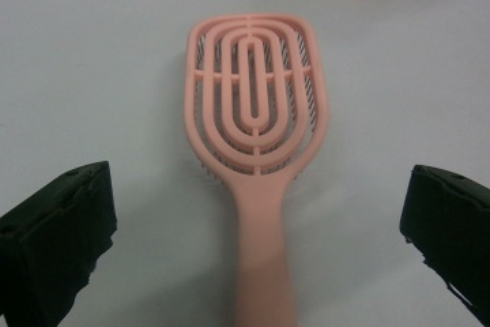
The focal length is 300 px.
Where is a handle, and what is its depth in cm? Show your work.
Position in the image: (264, 294)
Endpoints: (239, 257), (287, 257)
Span in pixels = 287 - 239 = 48 px
True span ≈ 2.1 cm
Depth = focal length · true span / span in pixels = 300 · 2.1 / 48 = 13.1 cm
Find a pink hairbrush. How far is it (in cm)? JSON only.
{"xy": [256, 109], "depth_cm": 15.2}
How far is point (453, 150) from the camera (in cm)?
17.0
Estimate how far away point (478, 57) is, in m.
0.194
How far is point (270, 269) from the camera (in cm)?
12.5
